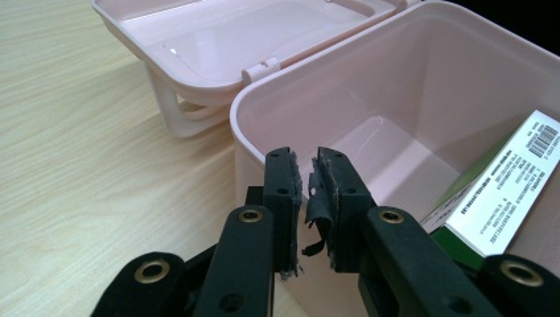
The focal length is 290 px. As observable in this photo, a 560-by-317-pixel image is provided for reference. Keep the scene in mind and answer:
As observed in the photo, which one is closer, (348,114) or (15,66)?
(348,114)

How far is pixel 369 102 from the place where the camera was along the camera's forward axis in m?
0.276

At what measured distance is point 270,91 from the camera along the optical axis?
0.494ft

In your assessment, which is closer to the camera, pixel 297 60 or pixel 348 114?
pixel 297 60

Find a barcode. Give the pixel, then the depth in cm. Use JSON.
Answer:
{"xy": [543, 140], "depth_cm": 19.2}

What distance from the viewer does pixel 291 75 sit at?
155mm

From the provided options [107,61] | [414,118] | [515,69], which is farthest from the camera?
[107,61]

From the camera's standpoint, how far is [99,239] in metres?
0.210

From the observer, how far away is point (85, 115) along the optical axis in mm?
272

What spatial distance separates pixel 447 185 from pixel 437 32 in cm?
14.1

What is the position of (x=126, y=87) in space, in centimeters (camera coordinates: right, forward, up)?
(-16.1, 29.8, 7.4)

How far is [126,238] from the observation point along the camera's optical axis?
21.3 cm

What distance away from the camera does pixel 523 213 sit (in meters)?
0.156

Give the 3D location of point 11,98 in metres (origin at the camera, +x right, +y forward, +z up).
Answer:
(-0.257, 0.273, 0.058)

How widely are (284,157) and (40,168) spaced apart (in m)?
0.244

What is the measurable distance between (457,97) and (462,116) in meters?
0.019

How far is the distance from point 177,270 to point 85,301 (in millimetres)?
184

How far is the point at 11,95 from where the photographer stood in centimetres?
27.5
